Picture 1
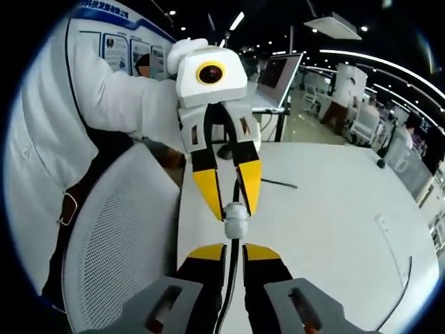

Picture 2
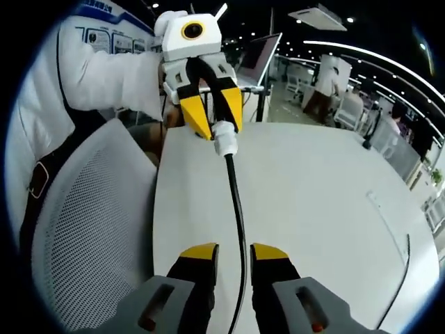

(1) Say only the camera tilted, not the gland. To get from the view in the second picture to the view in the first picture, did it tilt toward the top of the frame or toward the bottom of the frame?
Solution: toward the top of the frame
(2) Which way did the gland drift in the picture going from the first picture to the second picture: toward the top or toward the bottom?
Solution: toward the top
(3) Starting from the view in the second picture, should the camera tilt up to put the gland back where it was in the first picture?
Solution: yes
